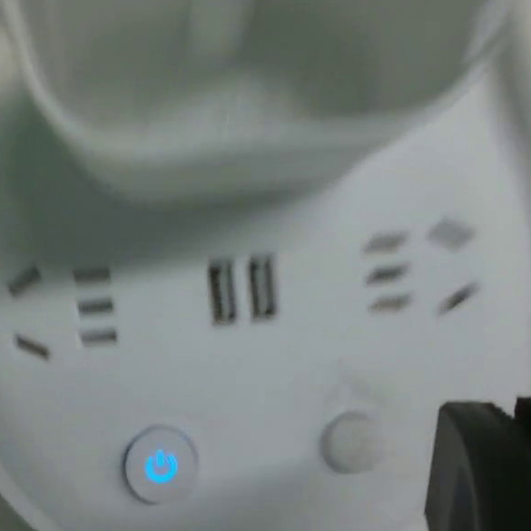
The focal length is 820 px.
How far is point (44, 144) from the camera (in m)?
0.182
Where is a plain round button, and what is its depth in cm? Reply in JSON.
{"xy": [350, 443], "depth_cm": 18.6}
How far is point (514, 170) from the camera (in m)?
0.208
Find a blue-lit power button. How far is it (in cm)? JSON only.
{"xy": [160, 467], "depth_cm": 18.1}
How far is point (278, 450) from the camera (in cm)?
18.4
